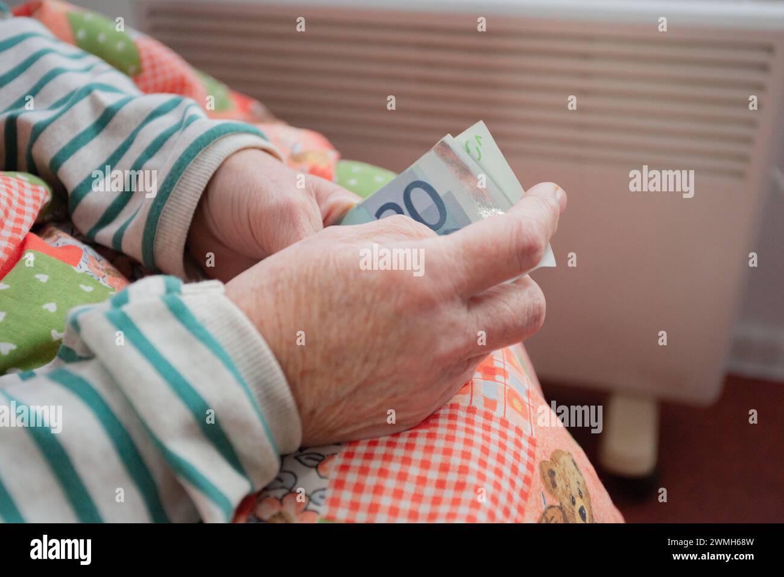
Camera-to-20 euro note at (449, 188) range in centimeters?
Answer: Around 43.8cm.
